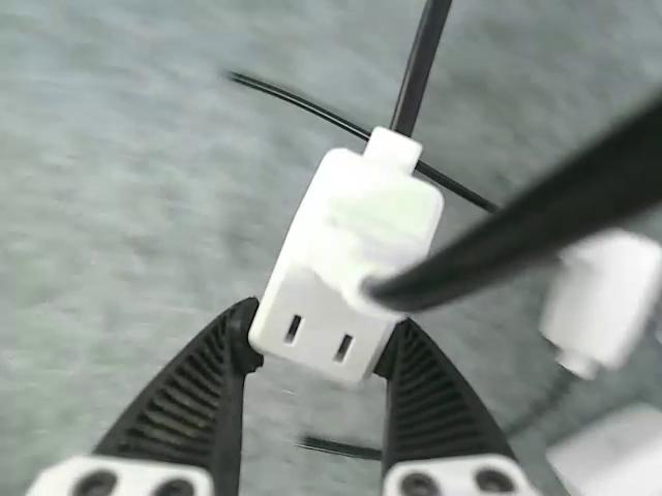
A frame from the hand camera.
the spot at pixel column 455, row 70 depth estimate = 7.6 in
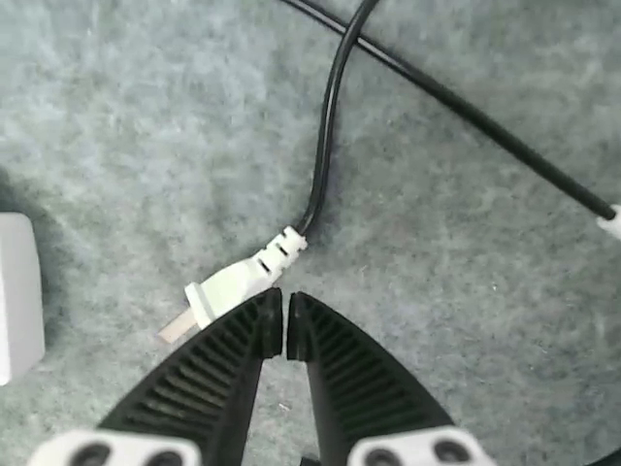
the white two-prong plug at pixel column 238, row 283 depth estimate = 5.5 in
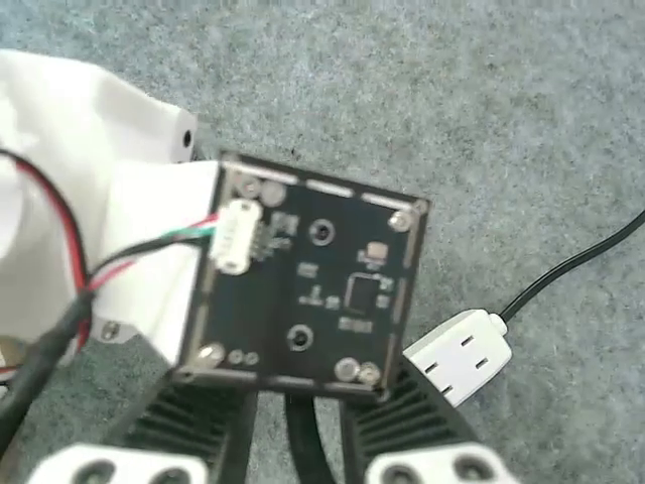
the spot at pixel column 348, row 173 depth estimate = 9.6 in
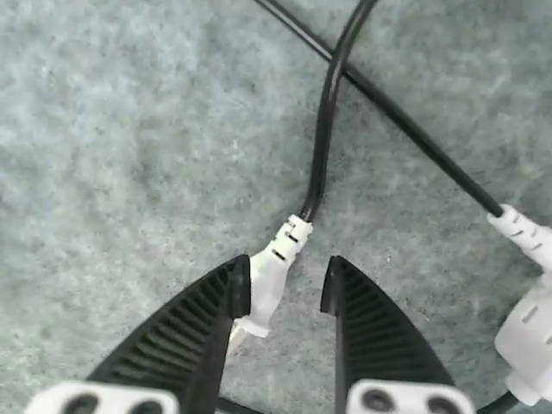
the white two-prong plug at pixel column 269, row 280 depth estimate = 5.1 in
